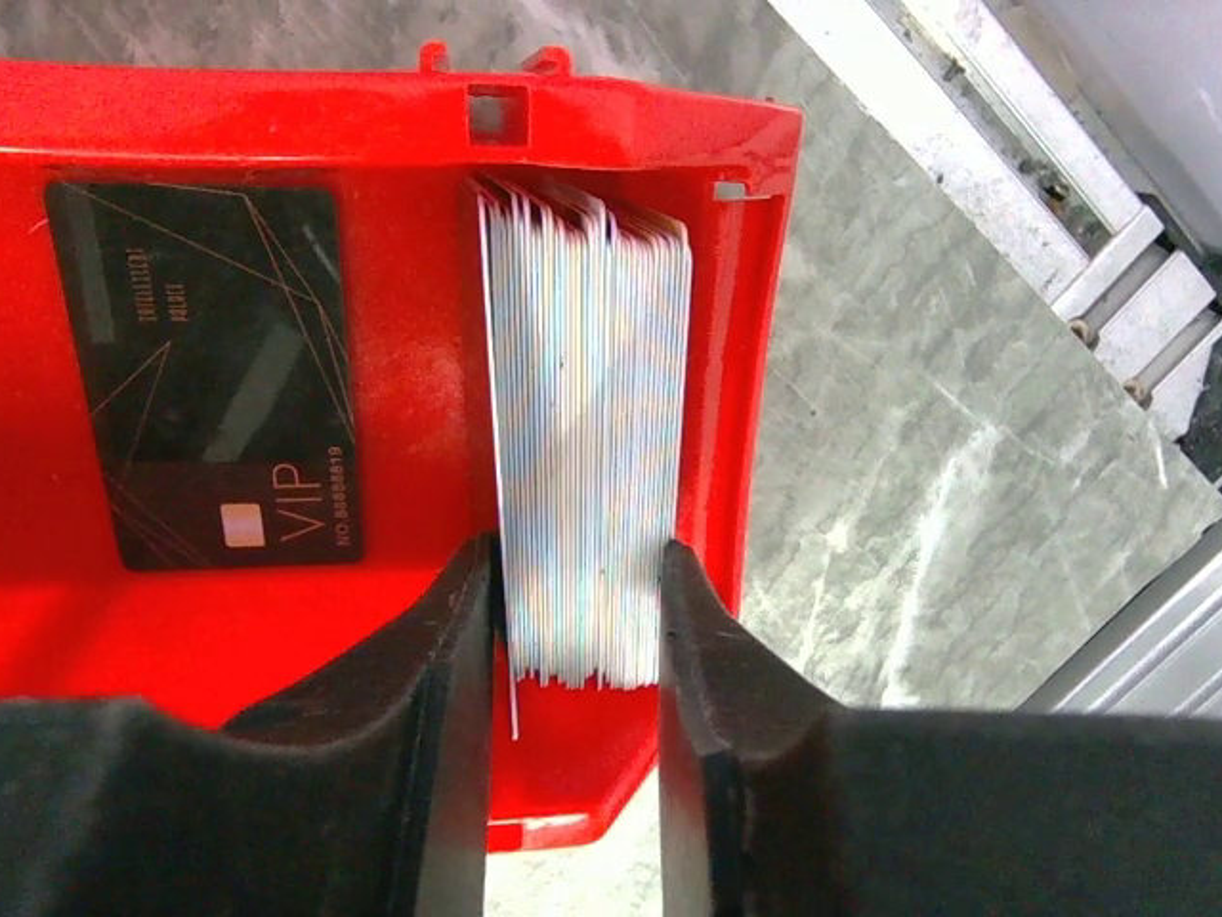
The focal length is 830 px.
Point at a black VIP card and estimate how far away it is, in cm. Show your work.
Location: (197, 266)
Edges: (189, 186), (226, 567)
Span in pixels = sqrt((226 - 189)^2 + (567 - 186)^2) = 383 px
Actual span ≈ 8.2 cm
Depth = focal length * actual span / span in pixels = 830 * 8.2 / 383 = 17.8 cm
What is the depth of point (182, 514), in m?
0.18
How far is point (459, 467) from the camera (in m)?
0.18
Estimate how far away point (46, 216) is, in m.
0.15
